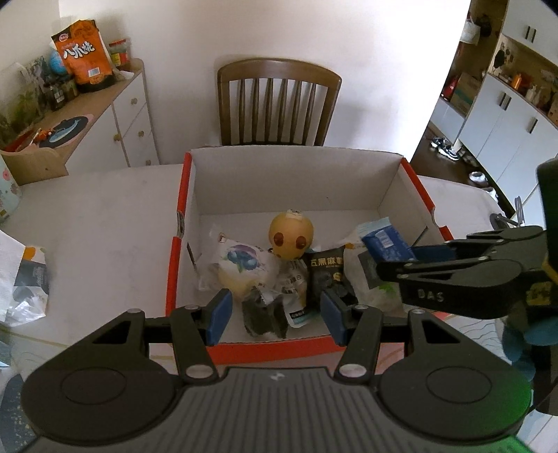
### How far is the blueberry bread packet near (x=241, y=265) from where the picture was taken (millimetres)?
259 mm

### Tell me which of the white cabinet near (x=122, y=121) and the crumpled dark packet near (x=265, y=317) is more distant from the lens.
the white cabinet

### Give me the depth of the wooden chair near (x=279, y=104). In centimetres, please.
94.6 cm

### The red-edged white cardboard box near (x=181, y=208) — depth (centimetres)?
22.2 cm

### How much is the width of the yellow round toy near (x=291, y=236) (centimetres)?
4.6 cm

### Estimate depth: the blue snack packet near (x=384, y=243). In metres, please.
0.233 m

